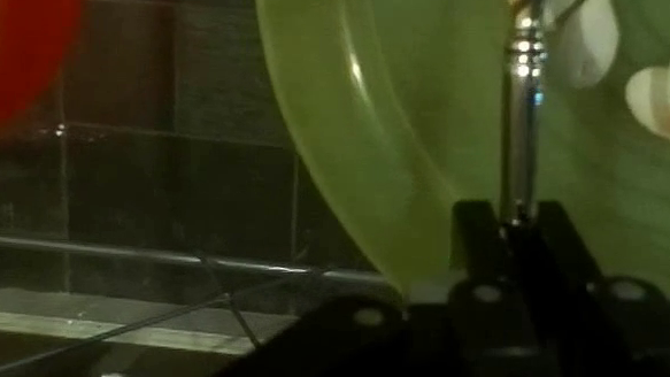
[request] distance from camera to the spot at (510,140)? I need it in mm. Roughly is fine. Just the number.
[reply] 162
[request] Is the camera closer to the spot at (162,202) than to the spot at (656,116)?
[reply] No
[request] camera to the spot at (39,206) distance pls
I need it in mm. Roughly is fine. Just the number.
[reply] 1109
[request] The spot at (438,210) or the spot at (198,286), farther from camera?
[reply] spot at (198,286)
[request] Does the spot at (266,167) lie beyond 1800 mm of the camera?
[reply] No
